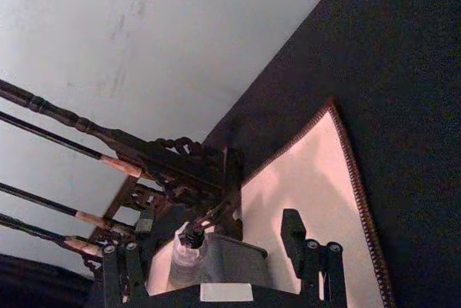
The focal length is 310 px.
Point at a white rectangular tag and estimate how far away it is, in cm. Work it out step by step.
Position in the image: (211, 291)
Opposite edges: (200, 292), (252, 292)
Apparent size = 252 - 200 = 52 px
True size ≈ 1.7 cm
Depth = focal length · true size / apparent size = 310 · 1.7 / 52 = 10.1 cm
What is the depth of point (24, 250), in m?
0.921
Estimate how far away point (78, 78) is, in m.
0.445
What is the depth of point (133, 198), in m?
0.342
